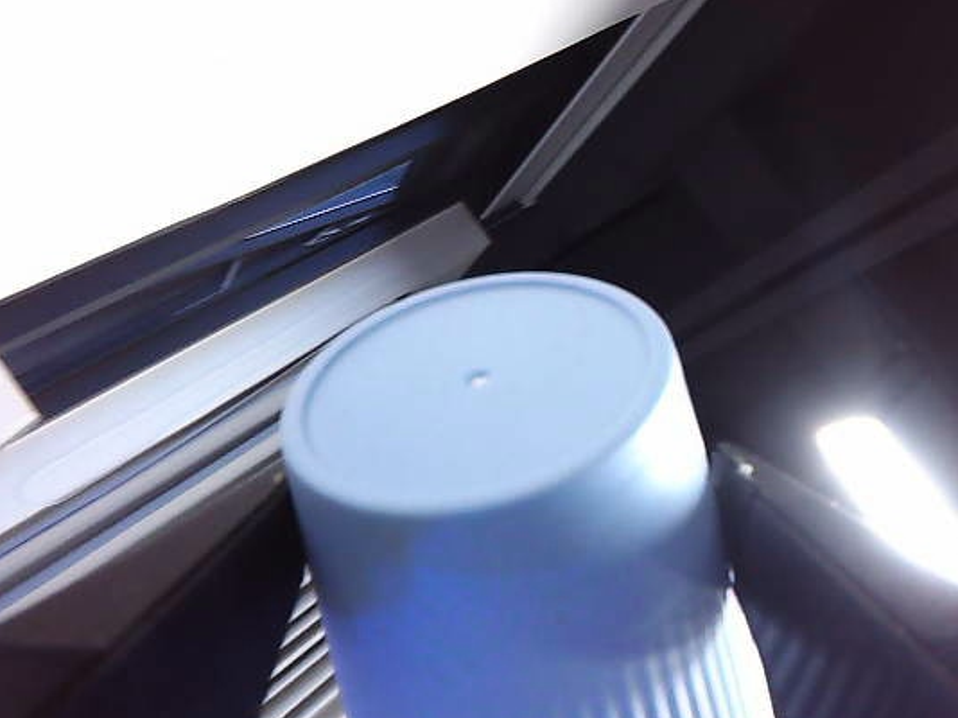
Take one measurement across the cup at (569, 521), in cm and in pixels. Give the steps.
Actual size: about 5.5 cm
Edge pixels: (316, 583), (713, 486)
Apparent size = sqrt((713 - 316)^2 + (583 - 486)^2) = 409 px
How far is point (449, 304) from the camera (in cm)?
12.5
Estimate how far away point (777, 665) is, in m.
0.105
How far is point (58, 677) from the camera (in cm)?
6.7
